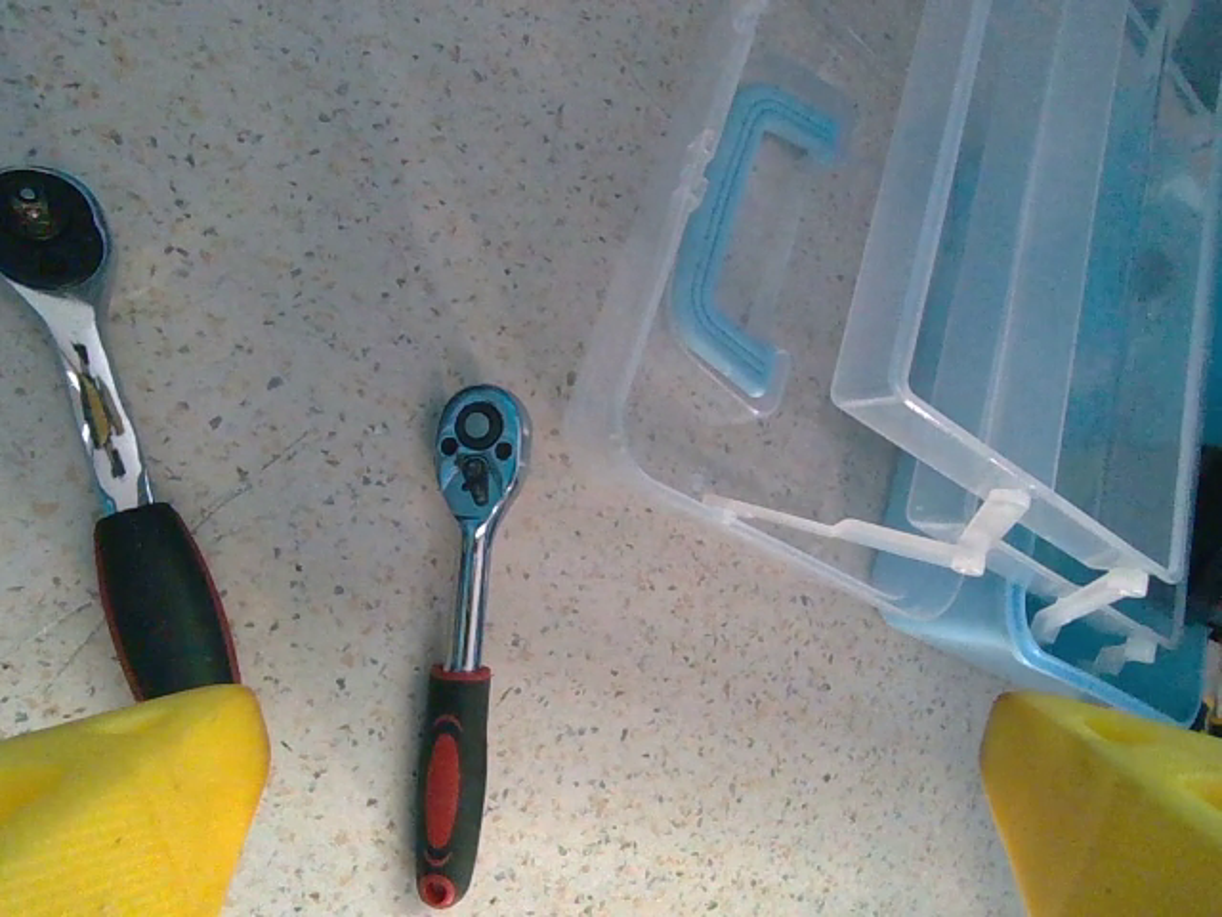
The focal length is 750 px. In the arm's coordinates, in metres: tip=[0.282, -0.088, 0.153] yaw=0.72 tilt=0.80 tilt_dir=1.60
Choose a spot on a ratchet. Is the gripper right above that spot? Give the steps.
Ratchet: pixel (167, 621)
Going straight down, the gripper lands at: (348, 622)
Offset right in the image ≈ -0.047 m
Offset up in the image ≈ 0.004 m
Image right, in the arm's axes = (cos(yaw), sin(yaw)) = (cos(0.72), sin(0.72)) = (0.752, 0.659)
Image up, in the arm's axes = (-sin(yaw), cos(yaw)) = (-0.659, 0.752)
Move = offset right · image right + offset up · image up = -0.047 · (0.752, 0.659) + 0.004 · (-0.659, 0.752) = (-0.038, -0.028) m
New position = tip + move = (0.282, -0.088) + (-0.038, -0.028) = (0.244, -0.116) m
Length of the move = √((-0.038)² + (-0.028)²) = 0.047 m
Lined up (within 0.02 m)? 0.047 ≥ 0.02, so no
